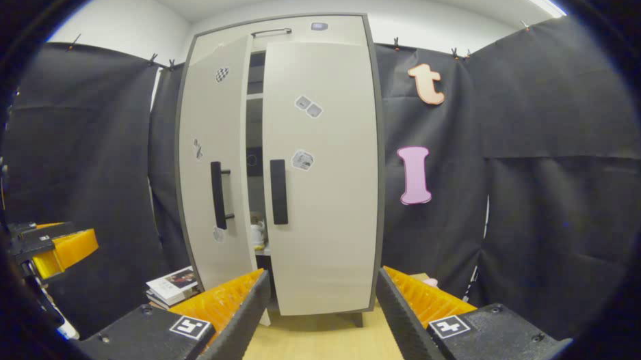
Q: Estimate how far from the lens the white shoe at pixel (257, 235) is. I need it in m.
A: ~0.52 m
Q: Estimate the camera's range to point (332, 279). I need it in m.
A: ~0.47 m
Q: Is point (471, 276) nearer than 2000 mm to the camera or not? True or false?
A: true
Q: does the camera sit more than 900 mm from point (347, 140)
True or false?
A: false
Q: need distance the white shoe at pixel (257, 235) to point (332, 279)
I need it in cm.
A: ~22 cm
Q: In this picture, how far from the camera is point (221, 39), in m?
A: ~0.46 m
